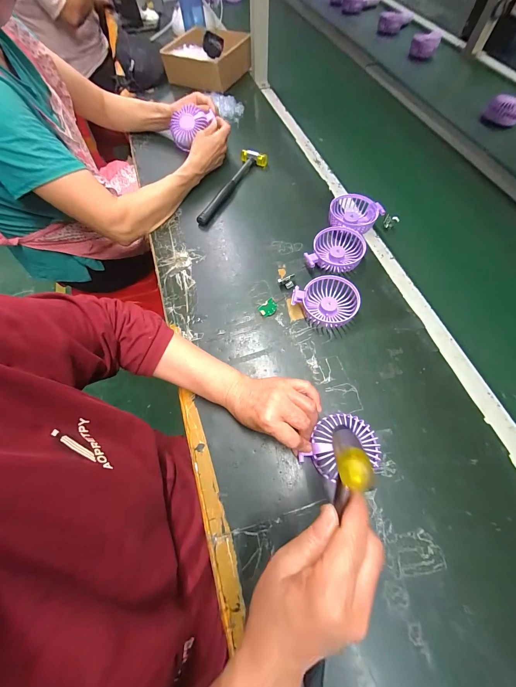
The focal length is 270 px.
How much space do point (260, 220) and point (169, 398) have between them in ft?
2.585

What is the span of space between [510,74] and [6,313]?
1.447 meters

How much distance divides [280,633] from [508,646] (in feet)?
0.919

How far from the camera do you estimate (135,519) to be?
0.254 m

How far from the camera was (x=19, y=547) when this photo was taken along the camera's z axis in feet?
0.540

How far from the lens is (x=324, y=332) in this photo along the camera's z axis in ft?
1.446

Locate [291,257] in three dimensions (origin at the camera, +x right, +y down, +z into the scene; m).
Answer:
(0.063, -0.164, 0.508)

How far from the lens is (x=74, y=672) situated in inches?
6.63

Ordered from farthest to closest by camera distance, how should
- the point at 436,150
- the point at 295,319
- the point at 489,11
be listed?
the point at 489,11
the point at 436,150
the point at 295,319

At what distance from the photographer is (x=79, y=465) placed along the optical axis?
22.6 centimetres

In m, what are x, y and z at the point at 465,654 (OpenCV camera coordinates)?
(0.213, 0.319, 0.273)

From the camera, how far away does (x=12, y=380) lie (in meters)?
0.207

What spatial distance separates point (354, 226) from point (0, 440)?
549mm

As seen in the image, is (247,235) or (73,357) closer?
(73,357)

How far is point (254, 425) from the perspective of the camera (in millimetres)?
334

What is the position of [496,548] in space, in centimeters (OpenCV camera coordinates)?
(27.7, 23.8, 30.8)

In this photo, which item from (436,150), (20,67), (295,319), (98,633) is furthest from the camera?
(436,150)

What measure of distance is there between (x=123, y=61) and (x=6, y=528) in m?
1.207

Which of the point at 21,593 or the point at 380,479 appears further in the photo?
the point at 380,479

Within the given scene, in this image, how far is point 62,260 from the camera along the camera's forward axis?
64.5cm

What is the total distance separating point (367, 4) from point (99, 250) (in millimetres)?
1568

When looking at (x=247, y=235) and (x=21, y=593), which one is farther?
(x=247, y=235)

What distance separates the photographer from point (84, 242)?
0.633 metres
